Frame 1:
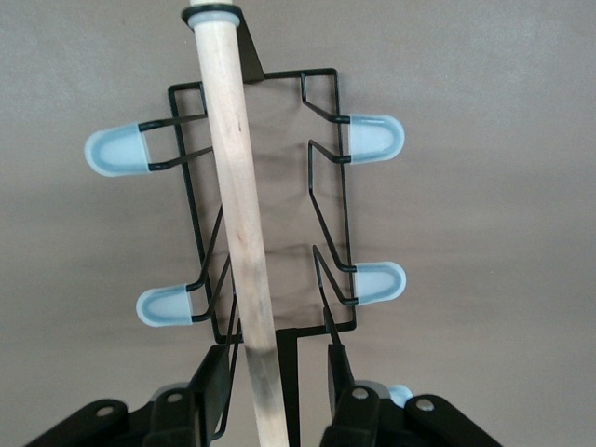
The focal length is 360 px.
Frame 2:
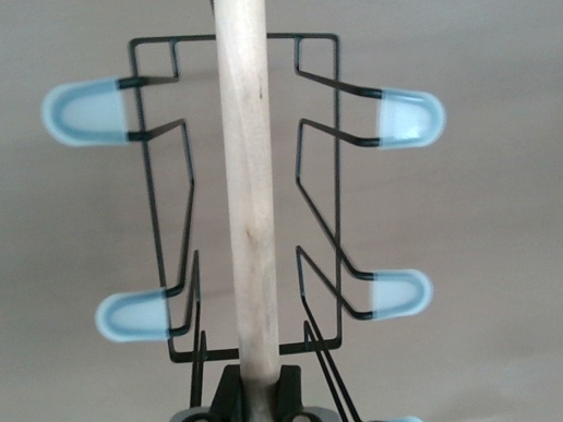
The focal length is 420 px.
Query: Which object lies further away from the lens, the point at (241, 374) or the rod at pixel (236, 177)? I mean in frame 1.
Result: The point at (241, 374).
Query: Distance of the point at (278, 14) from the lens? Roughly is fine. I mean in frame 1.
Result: 11 inches.
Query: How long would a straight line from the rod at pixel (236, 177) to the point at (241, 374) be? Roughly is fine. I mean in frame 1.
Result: 11 inches.
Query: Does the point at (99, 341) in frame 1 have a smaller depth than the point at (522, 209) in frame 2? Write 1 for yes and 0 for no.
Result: 1
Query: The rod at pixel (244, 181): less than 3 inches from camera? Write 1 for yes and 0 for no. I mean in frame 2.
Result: 0
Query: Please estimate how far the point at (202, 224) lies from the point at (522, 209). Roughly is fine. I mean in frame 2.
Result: 15 inches.
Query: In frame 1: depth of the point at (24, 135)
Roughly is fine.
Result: 11 inches.
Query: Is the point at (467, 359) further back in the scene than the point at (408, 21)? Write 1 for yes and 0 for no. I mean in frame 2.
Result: 1
